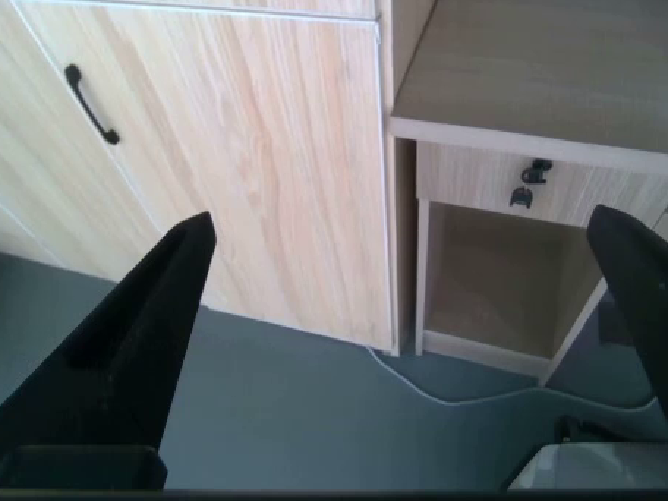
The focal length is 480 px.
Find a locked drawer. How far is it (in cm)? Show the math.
Location: (466, 177)
Edges: (418, 169), (663, 208)
Size in the image = √((663 − 418)² + (208 − 169)²) = 248 px
Physical size ≈ 28.2 cm
Depth = focal length × physical size / size in the image = 480 × 28.2 / 248 = 54.6 cm
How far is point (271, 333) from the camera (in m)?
1.176
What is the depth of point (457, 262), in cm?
108.9
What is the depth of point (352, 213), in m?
0.686
